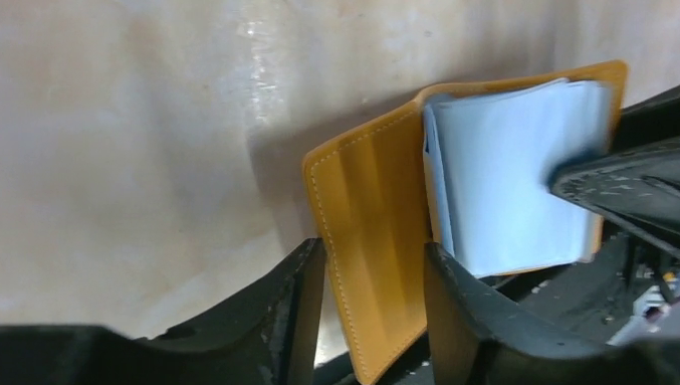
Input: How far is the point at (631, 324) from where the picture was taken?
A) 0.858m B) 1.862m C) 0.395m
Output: C
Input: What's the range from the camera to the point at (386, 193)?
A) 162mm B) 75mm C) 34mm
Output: A
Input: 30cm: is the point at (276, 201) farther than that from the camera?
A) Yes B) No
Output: B
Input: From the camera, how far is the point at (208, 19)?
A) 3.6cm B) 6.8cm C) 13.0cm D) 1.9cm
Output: C
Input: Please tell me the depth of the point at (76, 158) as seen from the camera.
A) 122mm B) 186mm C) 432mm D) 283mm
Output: A
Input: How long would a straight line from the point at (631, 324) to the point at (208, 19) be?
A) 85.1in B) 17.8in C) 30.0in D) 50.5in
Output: B
